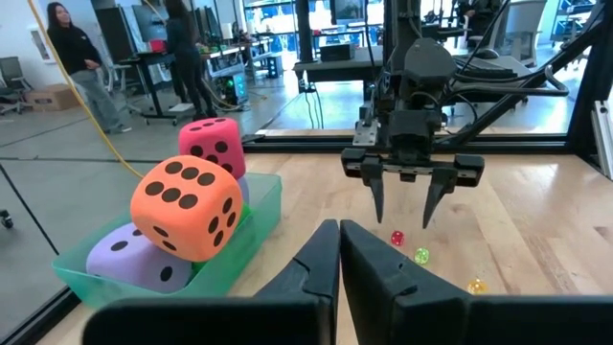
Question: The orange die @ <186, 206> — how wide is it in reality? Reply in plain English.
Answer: To fit around the orange die @ <186, 206>, the fingers should spread 3.9 inches.

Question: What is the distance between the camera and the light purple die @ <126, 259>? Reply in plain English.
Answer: The distance from the camera to the light purple die @ <126, 259> is 12.6 inches.

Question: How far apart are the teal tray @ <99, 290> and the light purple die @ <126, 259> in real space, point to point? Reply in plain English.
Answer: As the crow flies, the teal tray @ <99, 290> to the light purple die @ <126, 259> is 2.1 inches.

